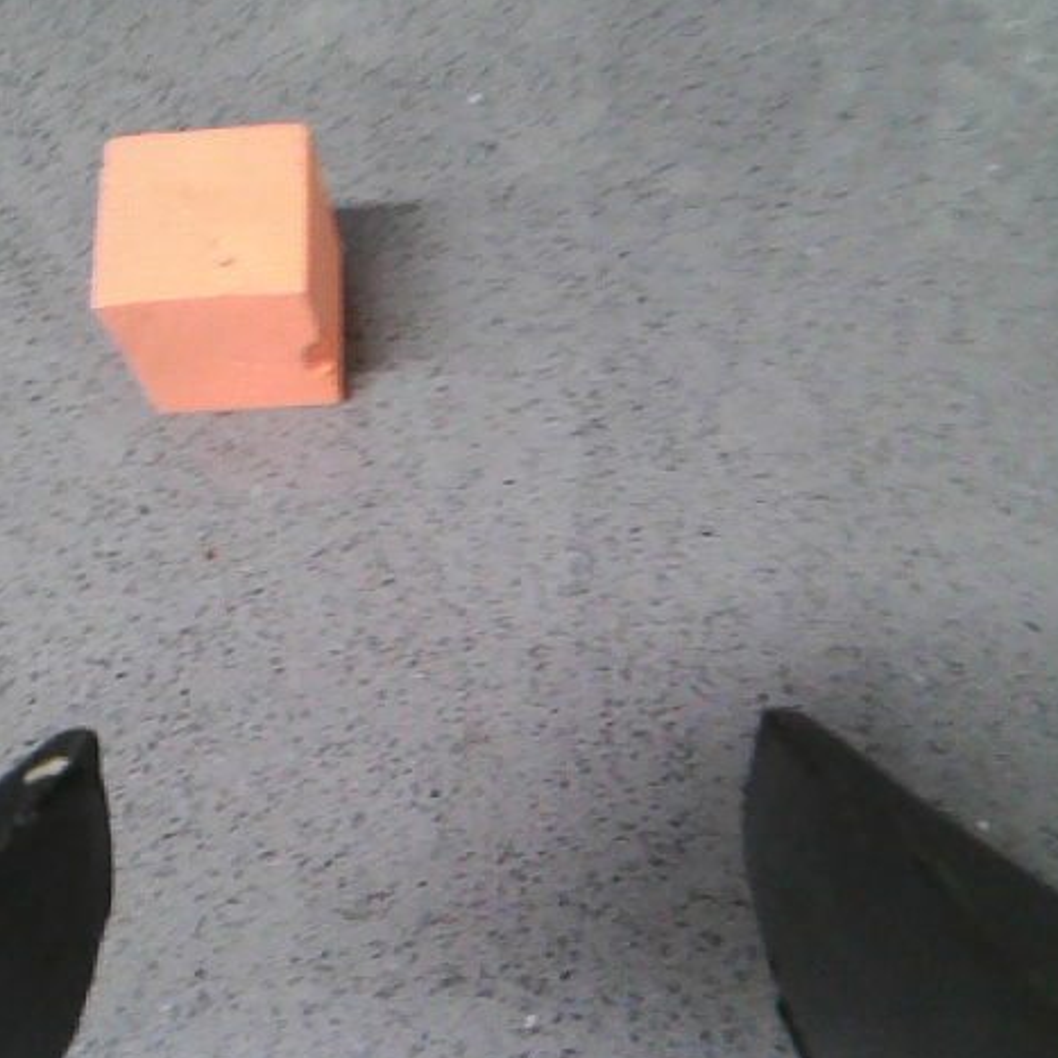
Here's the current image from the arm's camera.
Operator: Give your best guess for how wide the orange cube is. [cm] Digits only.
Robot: 7.6
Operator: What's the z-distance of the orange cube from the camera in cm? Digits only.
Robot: 30.9
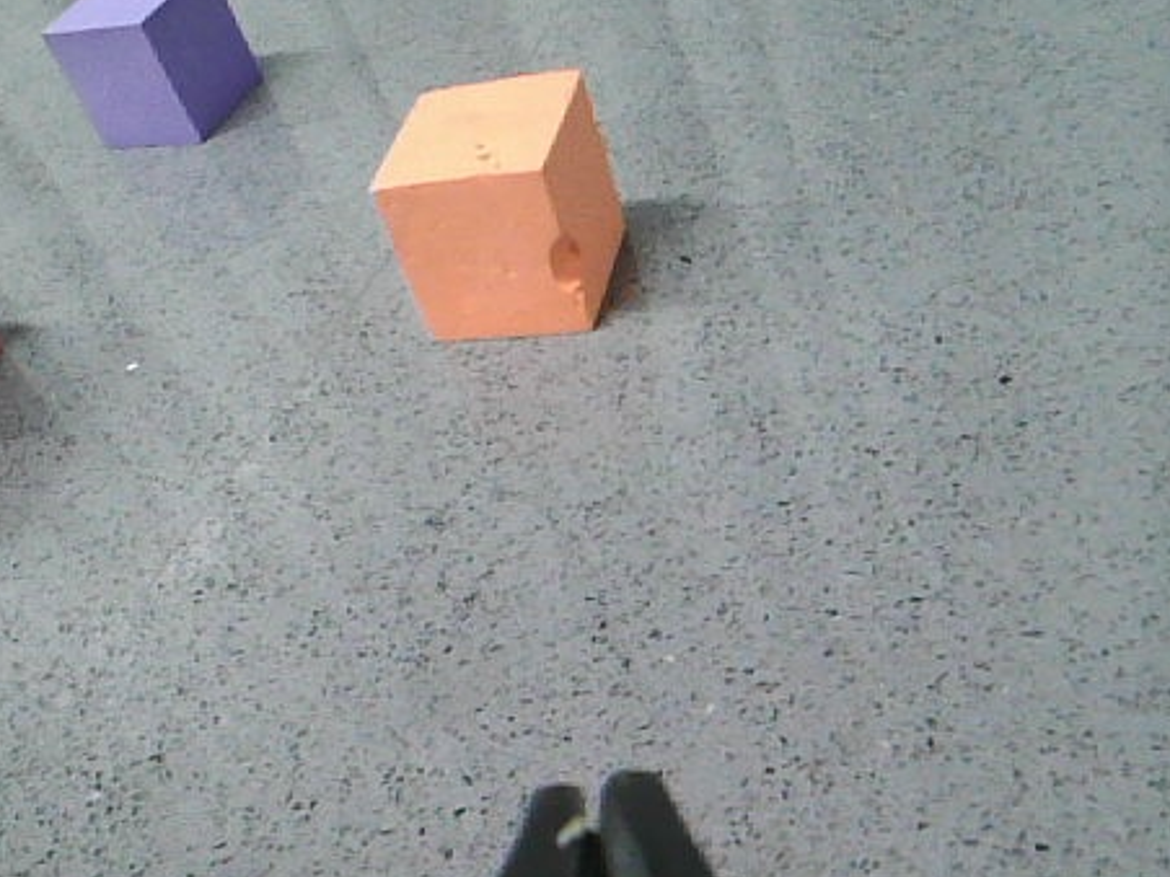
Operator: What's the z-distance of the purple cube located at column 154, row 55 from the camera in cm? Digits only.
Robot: 57.3
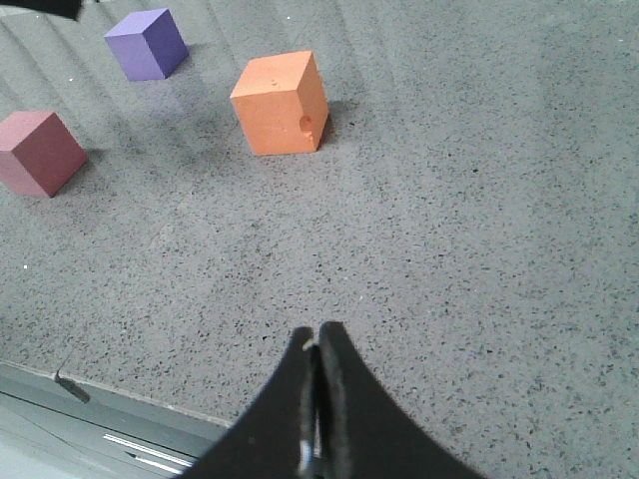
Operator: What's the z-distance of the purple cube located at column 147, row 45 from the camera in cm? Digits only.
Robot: 57.3
